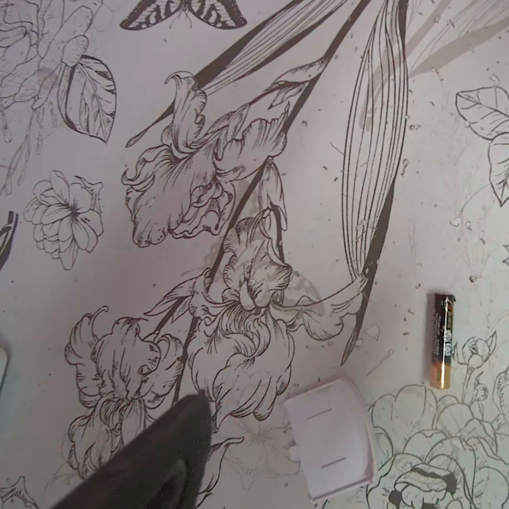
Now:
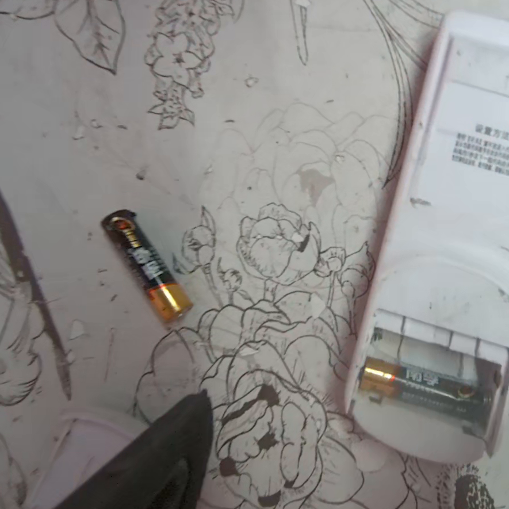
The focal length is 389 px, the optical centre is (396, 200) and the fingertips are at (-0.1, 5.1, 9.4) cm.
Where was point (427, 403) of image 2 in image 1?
out of view
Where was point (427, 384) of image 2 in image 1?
out of view
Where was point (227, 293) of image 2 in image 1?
[471, 397]
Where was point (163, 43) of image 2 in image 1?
out of view
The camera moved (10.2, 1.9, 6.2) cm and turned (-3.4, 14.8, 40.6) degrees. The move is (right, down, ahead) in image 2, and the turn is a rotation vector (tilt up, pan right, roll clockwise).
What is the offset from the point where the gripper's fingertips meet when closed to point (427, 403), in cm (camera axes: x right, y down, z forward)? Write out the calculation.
Match in image 1: out of view, so can't triangulate
Estimated depth ≈ 13.9 cm
Right of the camera ≈ 1.1 cm
Down from the camera ≈ 6.8 cm
From the fingertips = (right, down, depth) - fingertips = (1.1, 6.8, 13.9) - (-0.1, 5.1, 9.4) = (1.2, 1.7, 4.5) cm
If I closed now, would that point be between the fingertips? no
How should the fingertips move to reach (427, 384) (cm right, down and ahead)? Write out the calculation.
Match in image 1: out of view, so can't triangulate
Estimated depth ≈ 14.1 cm
Right of the camera ≈ 1.1 cm
Down from the camera ≈ 6.3 cm
From the fingertips = (right, down, depth) - fingertips = (1.1, 6.3, 14.1) - (-0.1, 5.1, 9.4) = (1.2, 1.2, 4.7) cm
If I closed now, would that point be between the fingertips? no
